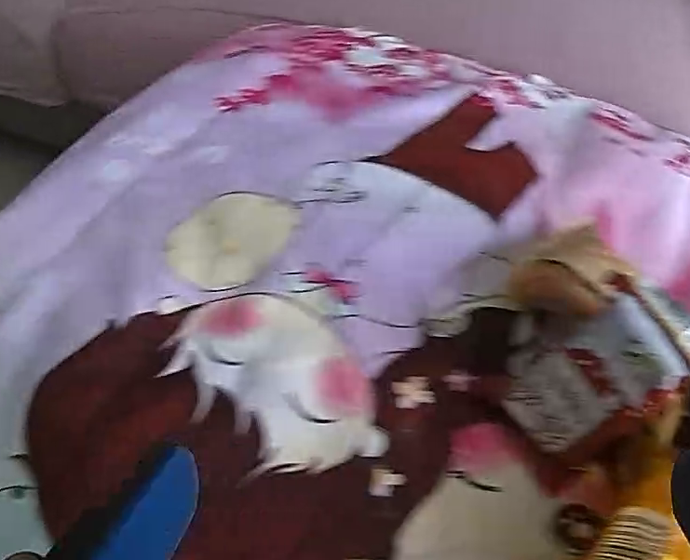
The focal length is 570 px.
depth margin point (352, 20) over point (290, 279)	22.0 cm
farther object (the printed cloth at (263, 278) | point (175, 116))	Point (175, 116)
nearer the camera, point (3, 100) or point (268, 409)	Point (268, 409)
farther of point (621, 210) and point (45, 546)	Point (621, 210)
